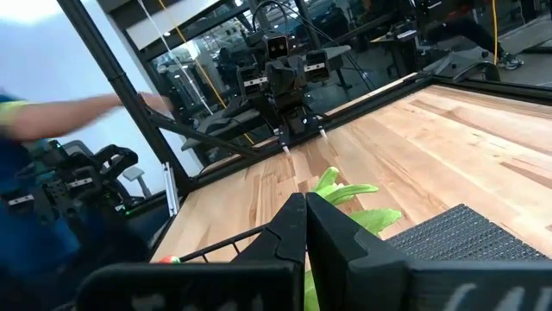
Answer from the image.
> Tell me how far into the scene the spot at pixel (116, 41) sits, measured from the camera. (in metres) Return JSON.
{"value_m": 3.274}
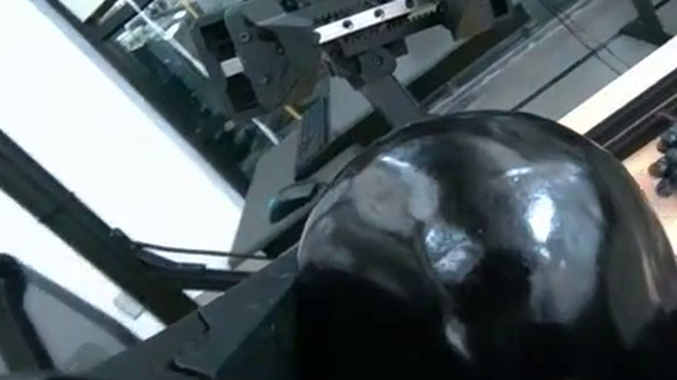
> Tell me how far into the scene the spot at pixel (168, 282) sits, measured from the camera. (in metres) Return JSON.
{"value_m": 0.671}
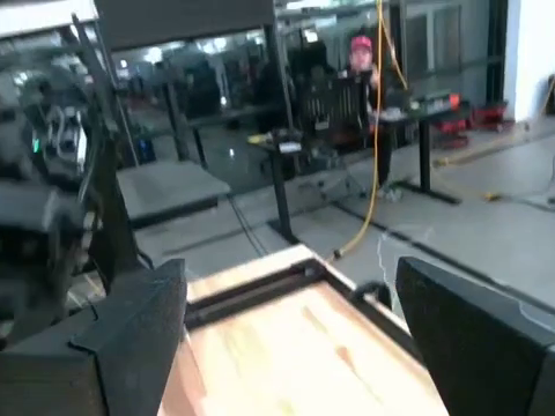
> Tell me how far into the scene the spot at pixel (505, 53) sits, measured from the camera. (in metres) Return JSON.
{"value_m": 4.649}
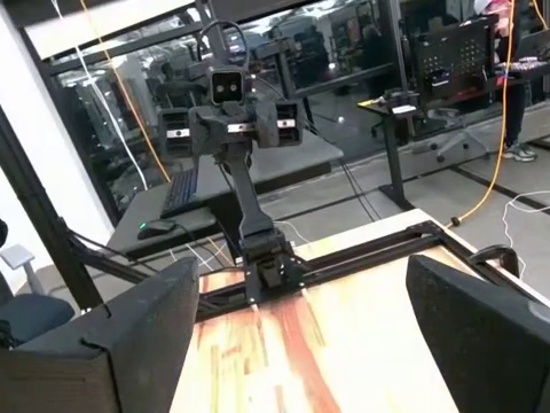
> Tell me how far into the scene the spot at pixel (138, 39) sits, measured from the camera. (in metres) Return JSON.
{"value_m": 3.448}
